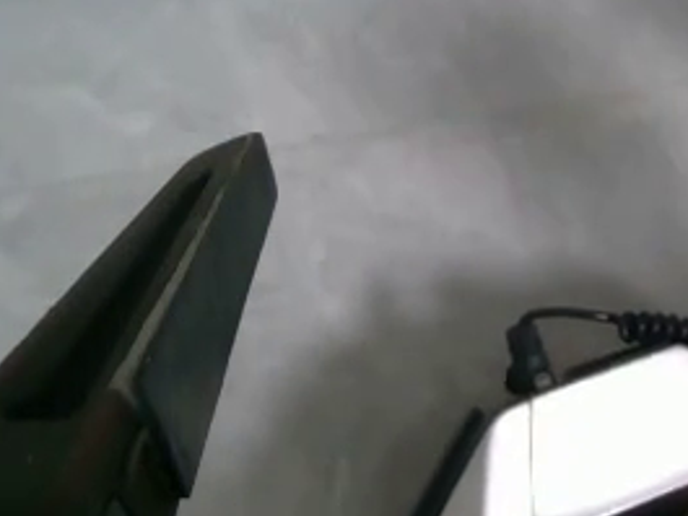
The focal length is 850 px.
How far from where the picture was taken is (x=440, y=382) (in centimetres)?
79.5

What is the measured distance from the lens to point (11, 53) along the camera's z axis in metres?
0.84

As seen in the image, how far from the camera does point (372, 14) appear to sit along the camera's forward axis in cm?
85.9

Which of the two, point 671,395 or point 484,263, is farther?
point 484,263

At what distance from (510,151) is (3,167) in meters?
0.47

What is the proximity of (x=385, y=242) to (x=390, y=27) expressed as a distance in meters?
0.23

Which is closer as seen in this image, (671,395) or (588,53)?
(671,395)

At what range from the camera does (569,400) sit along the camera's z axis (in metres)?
0.54

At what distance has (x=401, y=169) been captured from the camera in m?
0.83

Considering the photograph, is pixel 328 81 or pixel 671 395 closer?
pixel 671 395

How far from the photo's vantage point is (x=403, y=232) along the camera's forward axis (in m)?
0.82

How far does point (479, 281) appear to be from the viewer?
0.81 metres

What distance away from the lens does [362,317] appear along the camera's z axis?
2.645ft

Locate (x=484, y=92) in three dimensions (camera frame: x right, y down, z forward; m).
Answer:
(0.144, -0.171, 0.847)

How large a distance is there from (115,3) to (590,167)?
493 mm

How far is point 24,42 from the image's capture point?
2.755 feet

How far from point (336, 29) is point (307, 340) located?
0.31 m

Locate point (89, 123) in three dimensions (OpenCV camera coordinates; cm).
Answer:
(-23.0, -12.7, 83.2)

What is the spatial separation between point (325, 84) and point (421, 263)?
0.668ft

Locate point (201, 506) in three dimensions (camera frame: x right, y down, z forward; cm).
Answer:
(-11.8, 21.5, 78.0)

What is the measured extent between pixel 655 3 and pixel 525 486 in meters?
0.60
